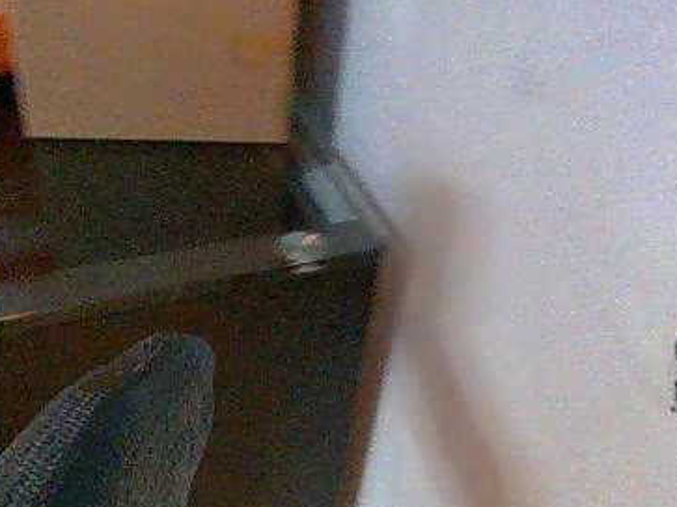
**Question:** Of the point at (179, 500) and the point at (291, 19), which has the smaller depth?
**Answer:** the point at (179, 500)

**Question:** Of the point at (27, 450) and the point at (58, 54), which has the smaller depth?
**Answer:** the point at (27, 450)

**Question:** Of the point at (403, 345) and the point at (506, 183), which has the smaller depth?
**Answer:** the point at (506, 183)

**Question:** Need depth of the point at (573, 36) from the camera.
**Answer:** 31.0 cm, roughly.

